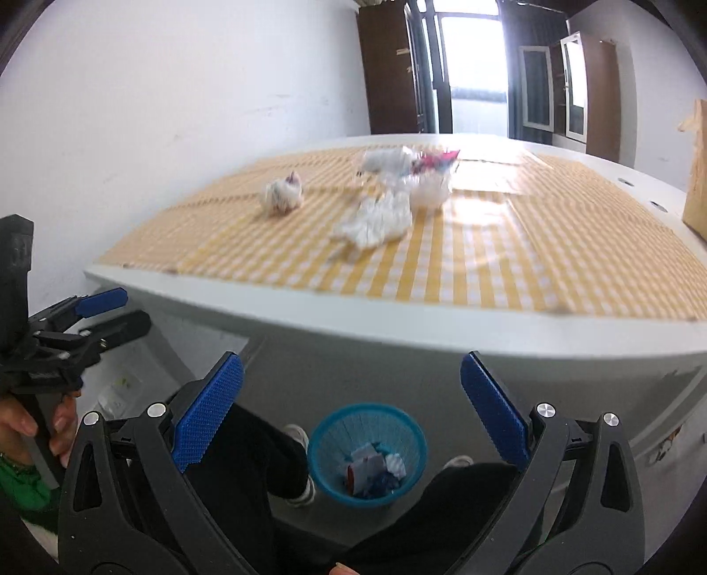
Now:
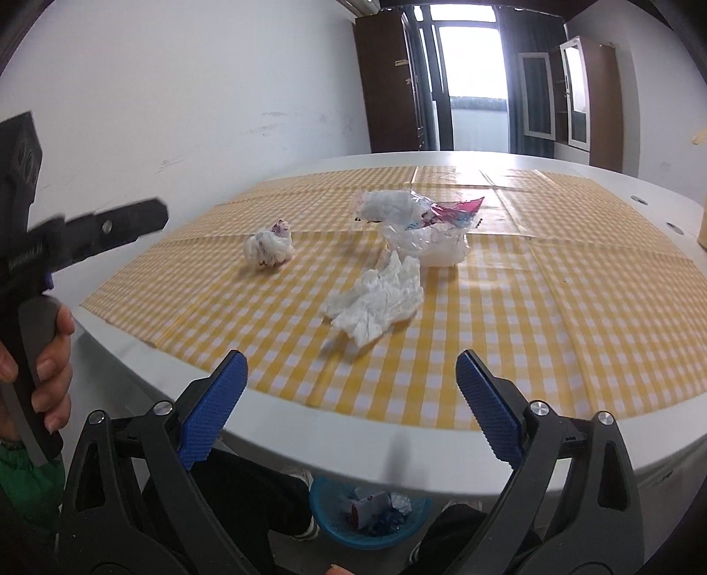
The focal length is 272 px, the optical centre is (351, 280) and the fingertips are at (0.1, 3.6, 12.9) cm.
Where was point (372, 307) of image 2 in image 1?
[371, 221]
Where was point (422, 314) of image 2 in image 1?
[412, 235]
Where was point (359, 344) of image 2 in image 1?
[360, 248]
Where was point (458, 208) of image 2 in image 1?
[441, 156]
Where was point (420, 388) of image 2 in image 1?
[410, 278]
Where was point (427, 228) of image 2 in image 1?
[416, 175]
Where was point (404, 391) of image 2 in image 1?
[397, 279]
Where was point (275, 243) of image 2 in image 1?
[288, 190]
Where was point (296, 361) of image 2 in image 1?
[307, 266]
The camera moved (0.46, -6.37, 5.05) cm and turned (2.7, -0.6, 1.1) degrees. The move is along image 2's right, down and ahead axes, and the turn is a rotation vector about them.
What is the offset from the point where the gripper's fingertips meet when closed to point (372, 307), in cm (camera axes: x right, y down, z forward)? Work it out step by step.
Match in image 1: (371, 221)
Lens distortion: small
Without the rotation = (371, 221) rotated by (-2.7, 0.6, -1.1) degrees = (373, 234)
Shift in y = 234 - 307 = -73 px
Pixels from centre = 234 - 280 = -46 px
Depth = (focal length * move down - pixels from centre * move ahead) / shift = (272 * (-6.37) - (-46) * 5.05) / (-73) = (-1732.64 - (-232.3)) / (-73) = -1500.34 / (-73) = 20.6 cm
Right of the camera = (x - centre x) * depth / focal length = (372 - 351) * 20.6 / 272 = 1.6 cm
Down from the camera = (y - centre y) * depth / focal length = (307 - 280) * 20.6 / 272 = 2.0 cm
Offset = (right, down, depth) - fingertips = (1.6, 2.0, 20.6) - (0.1, 3.6, 12.9) = (1.5, -1.6, 7.7) cm
Would closing now pinch that exact spot? no
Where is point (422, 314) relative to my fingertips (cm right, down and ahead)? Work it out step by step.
Match in image 1: (412, 235)
Lens distortion: small
Without the rotation = (412, 235) rotated by (-2.7, 0.6, -1.1) degrees = (414, 247)
Shift in y = 247 - 314 = -67 px
Pixels from centre = 247 - 280 = -33 px
Depth = (focal length * move down - pixels from centre * move ahead) / shift = (272 * (-6.37) - (-33) * 5.05) / (-67) = (-1732.64 - (-166.65)) / (-67) = -1565.99 / (-67) = 23.4 cm
Right of the camera ≈ 6.3 cm
Down from the camera ≈ 3.0 cm
Offset = (right, down, depth) - fingertips = (6.3, 3.0, 23.4) - (0.1, 3.6, 12.9) = (6.2, -0.6, 10.5) cm
Would closing now pinch that exact spot? no
